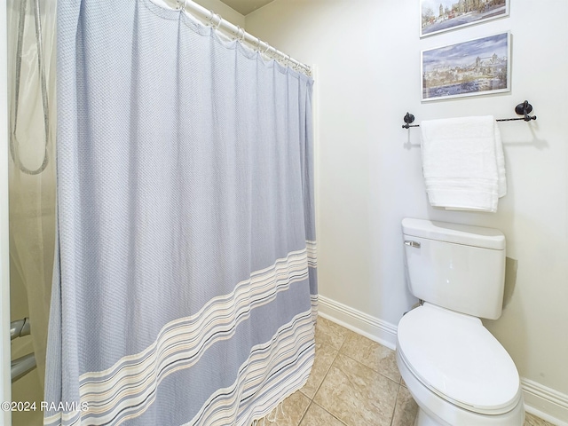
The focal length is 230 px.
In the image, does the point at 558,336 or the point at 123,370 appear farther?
the point at 558,336

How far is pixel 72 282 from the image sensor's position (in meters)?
0.60

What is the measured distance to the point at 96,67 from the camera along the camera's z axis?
25.5 inches

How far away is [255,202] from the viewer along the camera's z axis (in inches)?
47.1

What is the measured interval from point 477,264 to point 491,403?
0.58m

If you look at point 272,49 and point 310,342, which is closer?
point 272,49

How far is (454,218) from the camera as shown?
4.10ft

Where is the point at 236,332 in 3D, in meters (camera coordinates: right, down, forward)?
(-0.22, 0.56, 1.08)

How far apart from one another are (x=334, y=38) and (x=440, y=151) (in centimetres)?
105

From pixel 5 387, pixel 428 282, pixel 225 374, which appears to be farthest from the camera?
pixel 428 282

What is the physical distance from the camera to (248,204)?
112 centimetres

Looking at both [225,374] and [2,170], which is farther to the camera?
[225,374]

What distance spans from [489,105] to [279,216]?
1.18m

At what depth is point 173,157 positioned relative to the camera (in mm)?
845

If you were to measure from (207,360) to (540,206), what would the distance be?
1626mm

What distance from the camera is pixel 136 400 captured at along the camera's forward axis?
755 millimetres

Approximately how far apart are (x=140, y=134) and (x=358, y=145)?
1250 millimetres

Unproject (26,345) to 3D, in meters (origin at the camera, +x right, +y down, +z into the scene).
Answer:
(-0.89, 0.46, 0.79)

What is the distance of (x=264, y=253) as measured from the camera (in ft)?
4.09

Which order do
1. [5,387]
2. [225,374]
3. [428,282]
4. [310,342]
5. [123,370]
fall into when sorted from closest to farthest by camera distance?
1. [5,387]
2. [123,370]
3. [225,374]
4. [428,282]
5. [310,342]

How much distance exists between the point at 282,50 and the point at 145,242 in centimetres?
182

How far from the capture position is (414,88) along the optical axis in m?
1.30

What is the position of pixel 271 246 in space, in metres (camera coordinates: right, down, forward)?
(-0.07, 0.18, 1.27)
